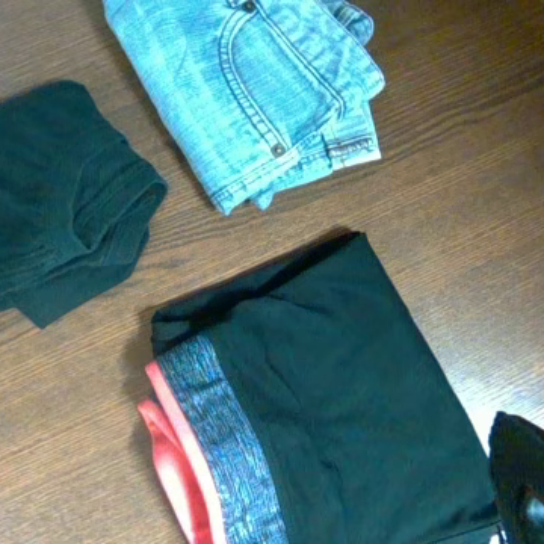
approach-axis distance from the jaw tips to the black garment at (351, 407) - 0.193 meters
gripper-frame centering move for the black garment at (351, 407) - right 0.089 meters / down 0.152 meters
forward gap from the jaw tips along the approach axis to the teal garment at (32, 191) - 0.257 meters
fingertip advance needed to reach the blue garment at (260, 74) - 0.306 meters
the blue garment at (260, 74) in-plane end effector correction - right 0.029 meters / up 0.053 meters
